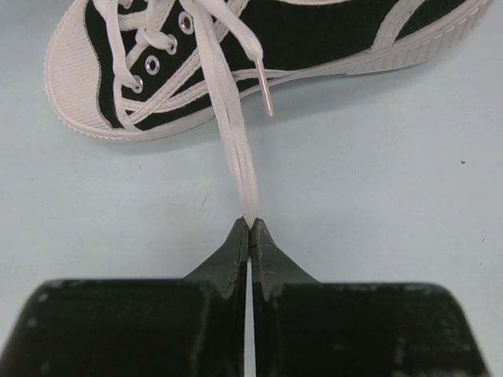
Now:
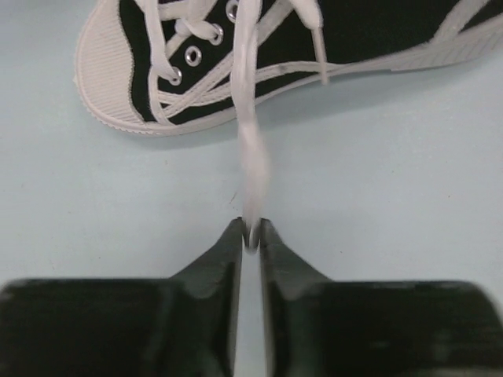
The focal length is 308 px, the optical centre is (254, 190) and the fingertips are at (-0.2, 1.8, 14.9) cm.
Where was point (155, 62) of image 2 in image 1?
[116, 71]
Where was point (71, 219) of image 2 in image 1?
[51, 225]
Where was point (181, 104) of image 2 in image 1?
[145, 111]
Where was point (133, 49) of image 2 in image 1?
[99, 58]
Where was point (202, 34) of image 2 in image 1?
[159, 45]
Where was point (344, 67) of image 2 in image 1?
[295, 73]
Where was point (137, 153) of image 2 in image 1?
[110, 159]
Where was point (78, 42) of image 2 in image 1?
[48, 51]
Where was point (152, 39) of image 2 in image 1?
[114, 49]
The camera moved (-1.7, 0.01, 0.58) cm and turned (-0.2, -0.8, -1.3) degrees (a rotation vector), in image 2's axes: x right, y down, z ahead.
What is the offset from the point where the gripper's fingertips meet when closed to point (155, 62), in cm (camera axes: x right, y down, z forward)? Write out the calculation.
In image 1: (116, 71)
Lens distortion: small
Corrected for the turn = (116, 71) rotated by (0.2, 0.8, 1.3) degrees = (124, 67)
Disparity in x = 124 − 155 = -31 px
Pixels from centre = 124 − 254 = -130 px
Depth = (focal length × move right − pixels from centre × move ahead) ÷ disparity = (308 × (-1.7) − (-130) × 0.58) ÷ (-31) = (-523.6 − (-75.4)) ÷ (-31) = -448.2 ÷ (-31) = 14.5 cm
Right of the camera = (x − centre x) × depth ÷ focal length = (155 − 254) × 14.5 ÷ 308 = -4.7 cm
Down from the camera = (y − centre y) × depth ÷ focal length = (62 − 190) × 14.5 ÷ 308 = -6.0 cm
From the fingertips = (right, down, depth) − fingertips = (-4.7, -6.0, 14.5) − (-0.2, 1.8, 14.9) = (-4.5, -7.8, -0.4) cm
Between the fingers? no
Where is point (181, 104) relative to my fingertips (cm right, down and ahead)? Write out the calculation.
In image 1: (145, 111)
Lens distortion: small
Corrected for the turn = (145, 111) rotated by (0.2, 0.8, 1.3) degrees = (152, 108)
Disparity in x = 152 − 181 = -29 px
Pixels from centre = 152 − 254 = -102 px
Depth = (focal length × move right − pixels from centre × move ahead) ÷ disparity = (308 × (-1.7) − (-102) × 0.58) ÷ (-29) = (-523.6 − (-59.16)) ÷ (-29) = -464.44 ÷ (-29) = 16.0 cm
Right of the camera = (x − centre x) × depth ÷ focal length = (181 − 254) × 16.0 ÷ 308 = -3.8 cm
Down from the camera = (y − centre y) × depth ÷ focal length = (104 − 190) × 16.0 ÷ 308 = -4.5 cm
From the fingertips = (right, down, depth) − fingertips = (-3.8, -4.5, 16.0) − (-0.2, 1.8, 14.9) = (-3.6, -6.3, 1.1) cm
Between the fingers? no
